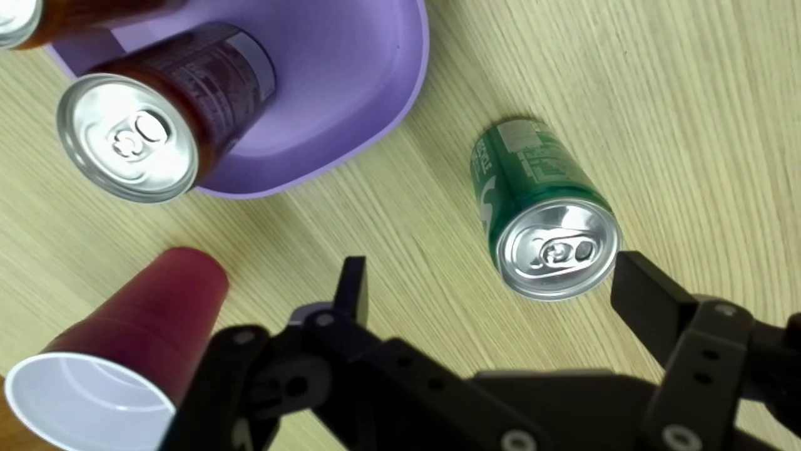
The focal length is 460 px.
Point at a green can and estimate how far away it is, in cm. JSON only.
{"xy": [552, 229], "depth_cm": 19.4}
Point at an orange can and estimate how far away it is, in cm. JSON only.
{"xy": [37, 20], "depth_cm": 15.4}
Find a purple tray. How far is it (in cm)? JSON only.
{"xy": [346, 46], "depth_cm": 25.6}
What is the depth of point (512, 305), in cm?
35.0
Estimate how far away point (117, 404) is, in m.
0.293
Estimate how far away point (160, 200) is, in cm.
18.7
